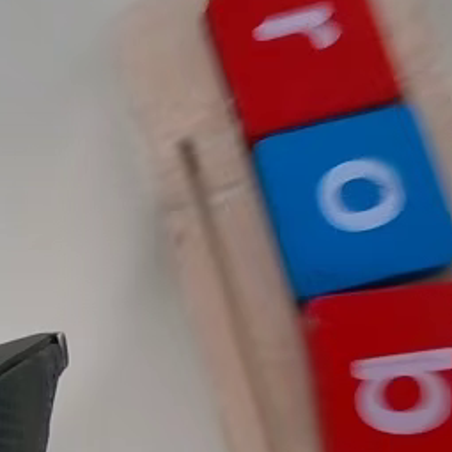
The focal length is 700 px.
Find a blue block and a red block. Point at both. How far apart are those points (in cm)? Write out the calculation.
Blue block: at (353, 190), depth ≈ 12.0 cm
Red block: at (408, 394), depth ≈ 10.7 cm
Offset across the image ≈ 3.4 cm
Depth offset = 12.0 - 10.7 = 1.3 cm
Total distance = √(offset across the image² + depth offset²) = √(3.4² + 1.3²) = 3.6 cm
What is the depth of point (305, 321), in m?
0.12
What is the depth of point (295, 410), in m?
0.12
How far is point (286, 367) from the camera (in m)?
0.12
